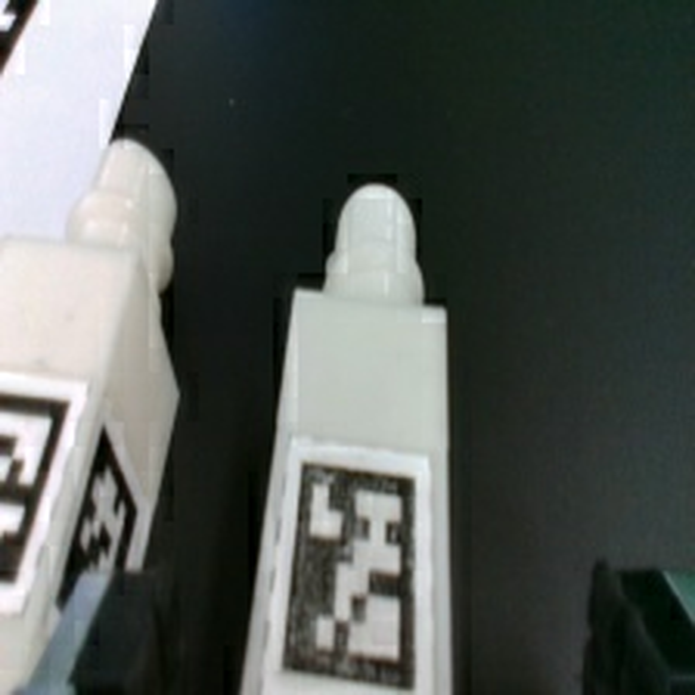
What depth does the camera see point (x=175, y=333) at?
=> approx. 13.1 cm
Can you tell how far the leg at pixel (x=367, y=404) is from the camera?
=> approx. 8.8 cm
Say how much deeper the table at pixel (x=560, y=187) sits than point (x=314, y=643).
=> approx. 8.1 cm
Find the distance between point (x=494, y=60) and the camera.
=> approx. 17.8 cm
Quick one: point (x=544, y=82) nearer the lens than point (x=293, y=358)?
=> no
